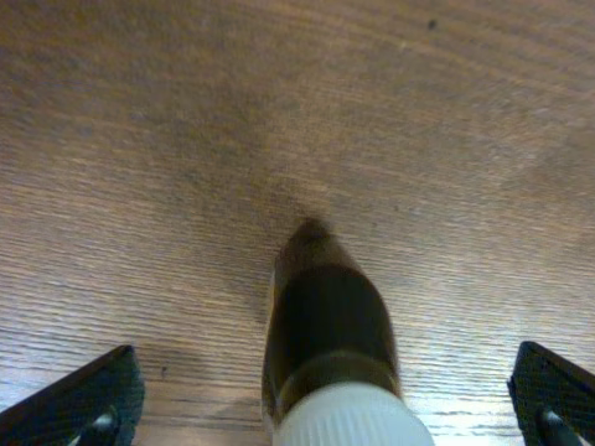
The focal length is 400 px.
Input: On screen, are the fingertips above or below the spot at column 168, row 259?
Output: In the photo, the fingertips are below the spot at column 168, row 259.
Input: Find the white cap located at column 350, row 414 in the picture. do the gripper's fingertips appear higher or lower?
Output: In the picture, the gripper's fingertips appear higher than the white cap located at column 350, row 414.
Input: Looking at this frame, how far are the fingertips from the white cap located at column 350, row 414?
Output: About 0.034 m from the white cap located at column 350, row 414.
